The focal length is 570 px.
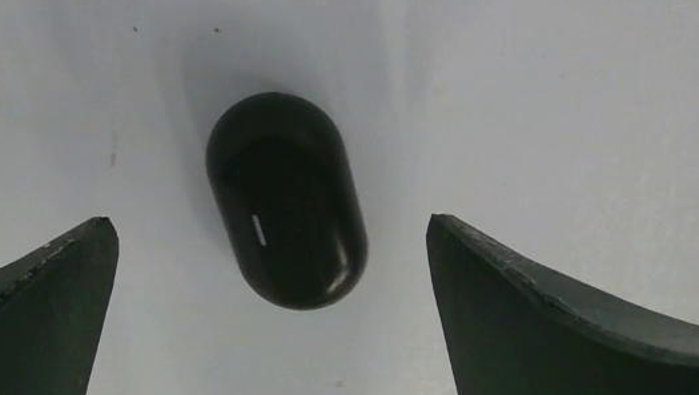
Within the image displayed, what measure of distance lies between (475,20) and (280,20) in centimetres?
5.3

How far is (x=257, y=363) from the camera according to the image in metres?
0.208

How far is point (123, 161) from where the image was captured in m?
0.172

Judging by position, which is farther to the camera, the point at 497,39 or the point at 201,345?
the point at 201,345

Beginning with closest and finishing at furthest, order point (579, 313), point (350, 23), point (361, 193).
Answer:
point (579, 313), point (350, 23), point (361, 193)

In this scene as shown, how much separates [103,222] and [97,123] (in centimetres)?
4.6

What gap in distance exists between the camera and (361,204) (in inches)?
7.10

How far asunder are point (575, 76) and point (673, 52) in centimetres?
2.5

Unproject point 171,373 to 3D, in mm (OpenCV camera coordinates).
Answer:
(-66, 65, 209)

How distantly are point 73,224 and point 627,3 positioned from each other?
17.7 cm

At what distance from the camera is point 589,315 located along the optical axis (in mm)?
87

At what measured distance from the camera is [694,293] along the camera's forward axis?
197 mm

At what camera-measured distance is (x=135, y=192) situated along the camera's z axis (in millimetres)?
177

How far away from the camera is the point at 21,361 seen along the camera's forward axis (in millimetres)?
93

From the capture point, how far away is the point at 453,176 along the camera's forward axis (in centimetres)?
17.7

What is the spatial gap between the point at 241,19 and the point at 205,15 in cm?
1.0

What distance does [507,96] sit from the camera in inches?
6.57

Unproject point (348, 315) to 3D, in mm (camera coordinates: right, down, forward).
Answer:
(-1, 40, 199)

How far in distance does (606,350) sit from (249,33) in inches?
4.74

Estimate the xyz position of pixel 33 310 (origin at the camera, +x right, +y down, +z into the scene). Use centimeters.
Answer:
(-5.6, 2.0, 9.7)

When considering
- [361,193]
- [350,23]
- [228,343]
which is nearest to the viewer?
[350,23]

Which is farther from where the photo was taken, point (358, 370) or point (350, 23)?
point (358, 370)

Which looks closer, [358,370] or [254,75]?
[254,75]
